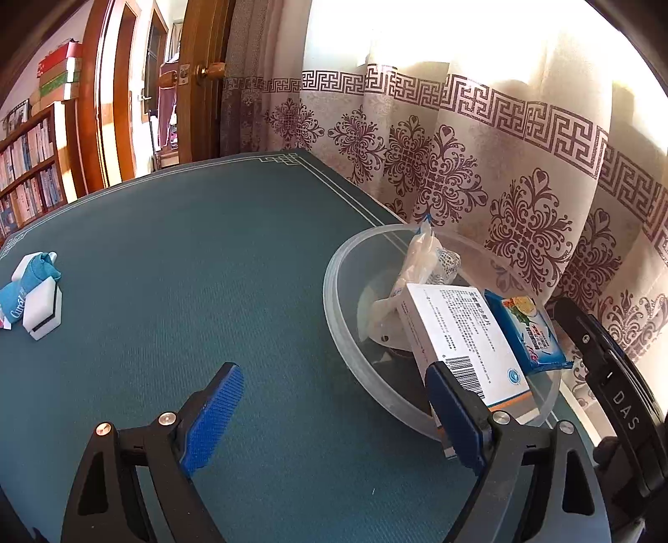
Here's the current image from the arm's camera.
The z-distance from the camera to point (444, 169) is 268 mm.
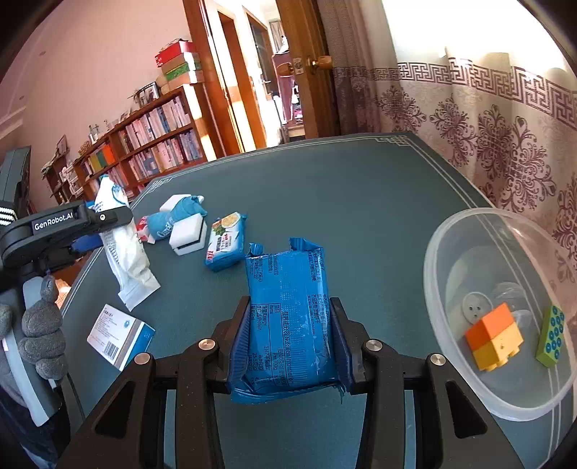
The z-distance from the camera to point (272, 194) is 352 mm.
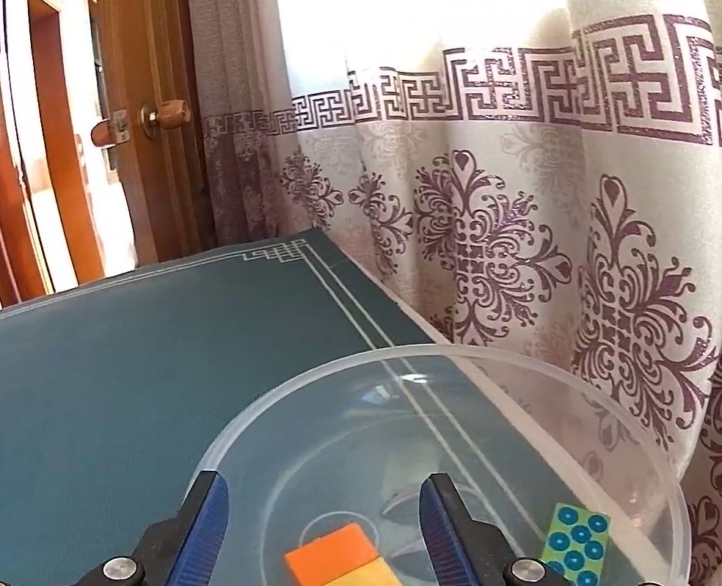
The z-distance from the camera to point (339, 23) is 368 mm.
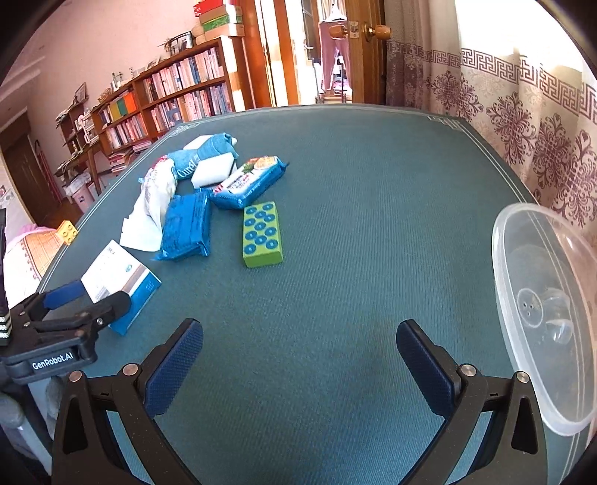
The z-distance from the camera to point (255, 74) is 1107 mm.
